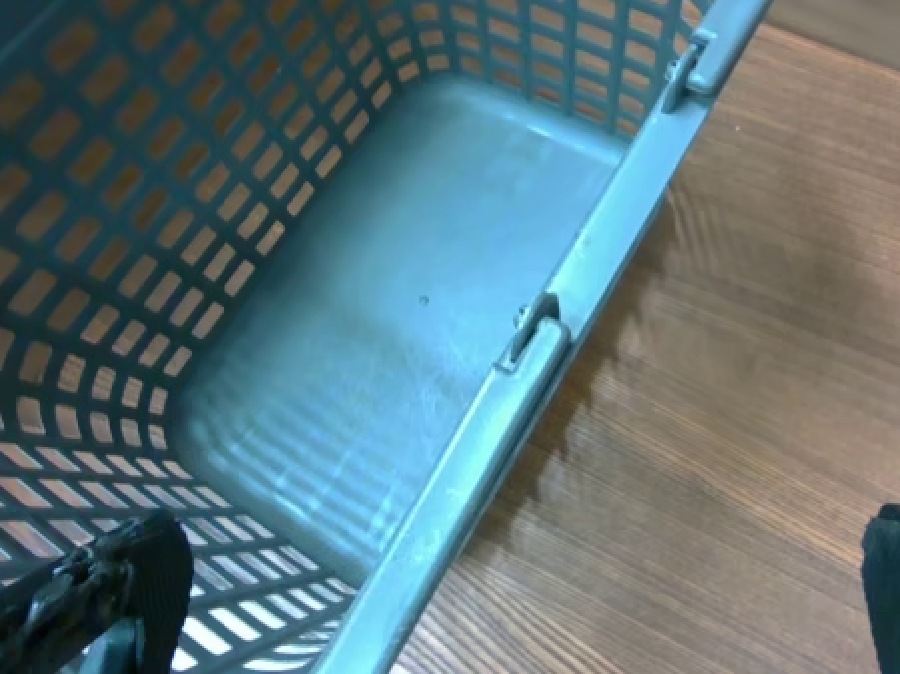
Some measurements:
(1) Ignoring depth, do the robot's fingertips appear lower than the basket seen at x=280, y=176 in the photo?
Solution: yes
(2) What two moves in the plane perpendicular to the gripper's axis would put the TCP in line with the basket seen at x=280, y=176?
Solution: 0.174 m left, 0.038 m down
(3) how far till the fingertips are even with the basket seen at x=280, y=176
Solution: 0.377 m
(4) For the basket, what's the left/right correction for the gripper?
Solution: 0.174 m left
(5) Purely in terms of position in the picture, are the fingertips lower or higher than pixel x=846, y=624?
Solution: higher
